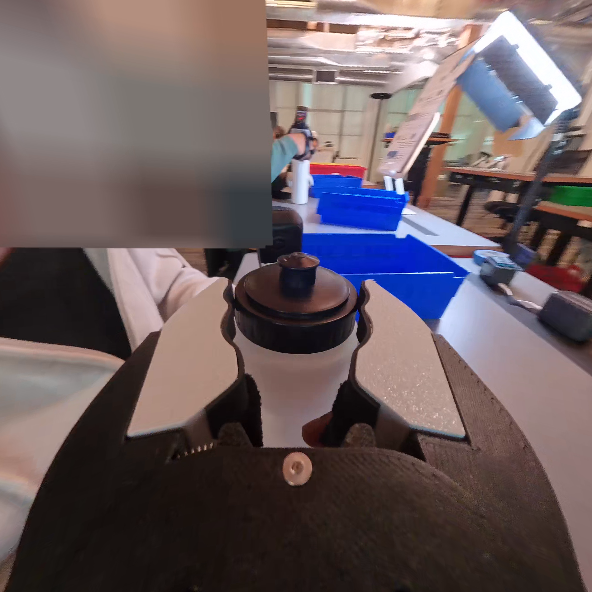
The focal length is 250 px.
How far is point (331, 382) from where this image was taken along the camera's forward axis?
1.035ft

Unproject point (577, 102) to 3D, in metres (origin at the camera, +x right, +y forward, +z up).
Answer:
(0.660, 0.583, 0.453)

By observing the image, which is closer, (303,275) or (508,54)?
(303,275)

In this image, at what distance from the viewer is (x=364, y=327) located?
0.313 feet

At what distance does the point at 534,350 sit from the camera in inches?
15.86

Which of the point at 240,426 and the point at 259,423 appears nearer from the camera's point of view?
the point at 240,426

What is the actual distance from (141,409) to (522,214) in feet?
3.553

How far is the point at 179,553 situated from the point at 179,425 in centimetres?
2.5

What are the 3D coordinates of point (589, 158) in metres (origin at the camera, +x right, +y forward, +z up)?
(2.728, 2.315, 1.276)

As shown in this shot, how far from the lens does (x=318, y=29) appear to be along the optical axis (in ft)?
15.416

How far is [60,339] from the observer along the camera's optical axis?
196 millimetres

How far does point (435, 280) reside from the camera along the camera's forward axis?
412 millimetres

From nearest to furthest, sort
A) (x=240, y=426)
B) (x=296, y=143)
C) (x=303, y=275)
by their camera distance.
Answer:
(x=240, y=426), (x=303, y=275), (x=296, y=143)

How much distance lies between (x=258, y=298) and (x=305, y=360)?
0.243 metres

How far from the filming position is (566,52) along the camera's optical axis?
3.812m

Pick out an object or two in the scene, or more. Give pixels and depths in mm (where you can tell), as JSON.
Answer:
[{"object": "tape roll", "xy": [483, 255]}, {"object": "lid", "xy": [295, 307], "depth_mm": 110}]

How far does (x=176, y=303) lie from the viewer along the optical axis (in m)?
0.389

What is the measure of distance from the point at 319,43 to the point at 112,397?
6892 mm
